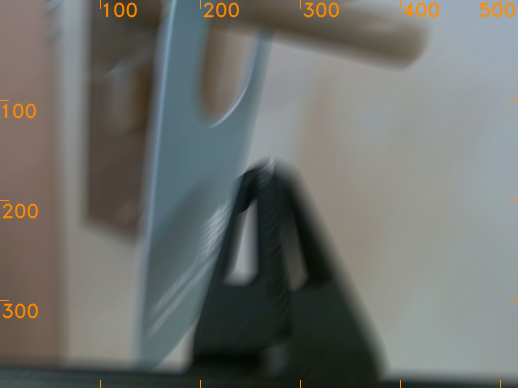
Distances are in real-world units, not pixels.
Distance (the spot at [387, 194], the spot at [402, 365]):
5in.
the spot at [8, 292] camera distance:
14in.
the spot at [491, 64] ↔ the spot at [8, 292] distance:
18in.
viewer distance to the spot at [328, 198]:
8in.
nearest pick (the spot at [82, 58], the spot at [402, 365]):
The spot at [82, 58].
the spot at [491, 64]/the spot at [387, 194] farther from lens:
The spot at [387, 194].
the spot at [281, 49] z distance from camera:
7in.
